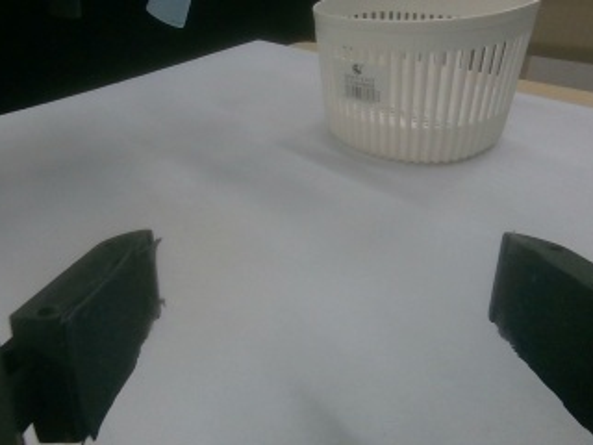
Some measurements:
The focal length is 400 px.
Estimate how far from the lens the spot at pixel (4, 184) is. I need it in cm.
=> Roughly 32.9 centimeters.
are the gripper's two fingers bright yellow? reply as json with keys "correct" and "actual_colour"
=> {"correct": false, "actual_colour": "black"}
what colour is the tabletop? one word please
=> white
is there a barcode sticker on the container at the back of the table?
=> yes, there's a barcode sticker on its side.
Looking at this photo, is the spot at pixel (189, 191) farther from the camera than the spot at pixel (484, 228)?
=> Yes.
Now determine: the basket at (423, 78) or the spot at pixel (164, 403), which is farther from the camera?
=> The basket at (423, 78).
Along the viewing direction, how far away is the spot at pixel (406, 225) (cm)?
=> Roughly 25.2 centimeters.
